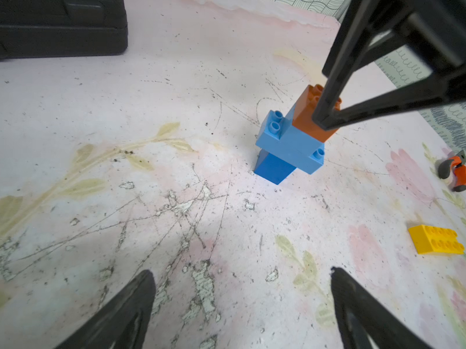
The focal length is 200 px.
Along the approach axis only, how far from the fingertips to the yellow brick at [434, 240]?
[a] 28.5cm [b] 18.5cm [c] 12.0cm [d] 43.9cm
c
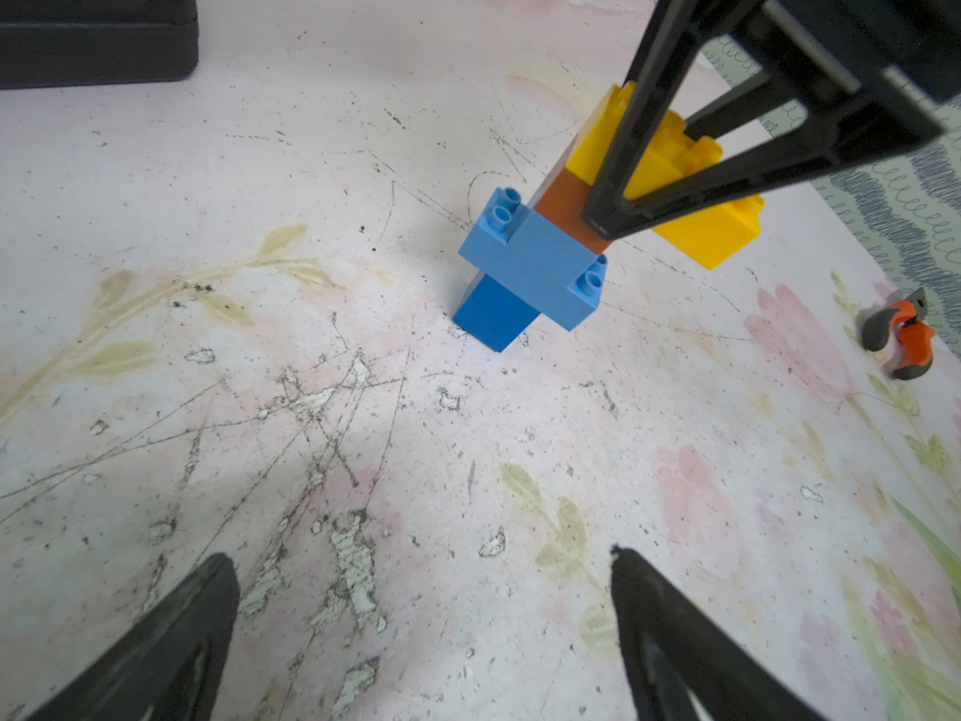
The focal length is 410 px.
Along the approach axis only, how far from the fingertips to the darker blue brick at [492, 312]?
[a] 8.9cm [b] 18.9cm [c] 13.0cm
c
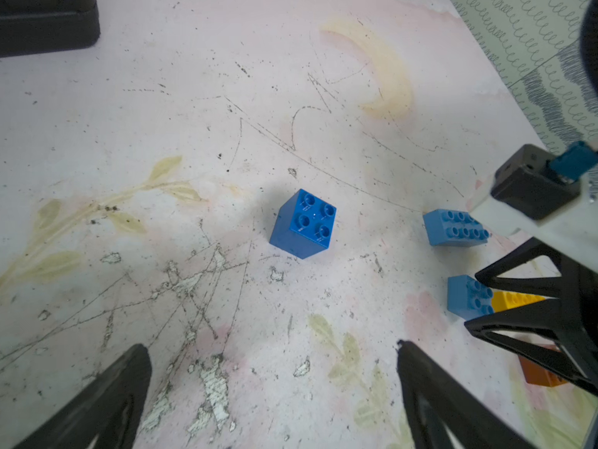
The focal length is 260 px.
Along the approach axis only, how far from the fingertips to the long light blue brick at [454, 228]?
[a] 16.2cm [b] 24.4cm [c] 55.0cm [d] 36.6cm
a
